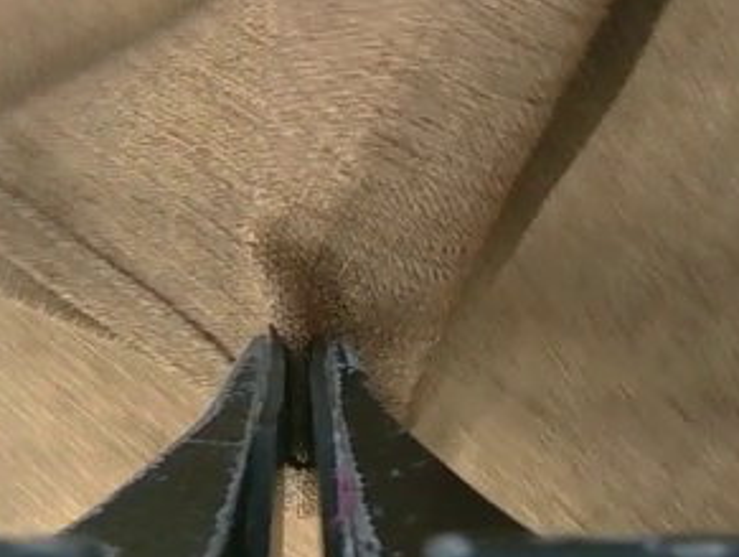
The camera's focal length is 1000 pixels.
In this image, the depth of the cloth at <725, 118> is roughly 12cm.
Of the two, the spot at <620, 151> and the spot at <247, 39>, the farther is the spot at <247, 39>.
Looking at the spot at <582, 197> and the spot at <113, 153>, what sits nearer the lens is the spot at <582, 197>.
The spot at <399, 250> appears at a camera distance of 14cm.
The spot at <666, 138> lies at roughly 12cm from the camera.
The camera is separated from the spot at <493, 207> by 14cm.
